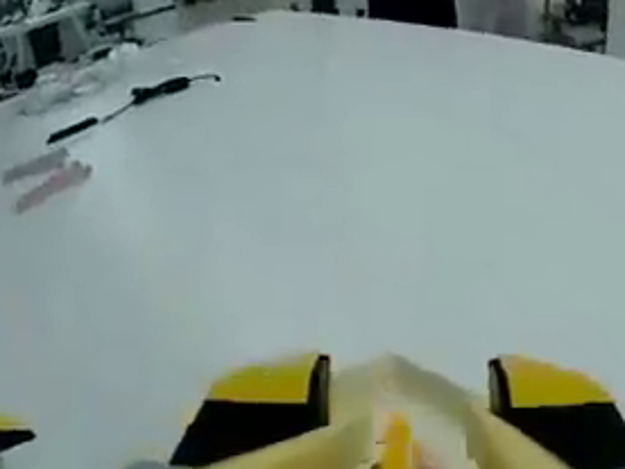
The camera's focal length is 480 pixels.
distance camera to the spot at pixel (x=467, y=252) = 0.439 metres
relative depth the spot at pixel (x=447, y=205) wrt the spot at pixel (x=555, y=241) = 0.084 metres
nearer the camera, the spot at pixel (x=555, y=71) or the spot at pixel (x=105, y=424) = the spot at pixel (x=105, y=424)
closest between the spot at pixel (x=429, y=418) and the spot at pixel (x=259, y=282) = the spot at pixel (x=429, y=418)
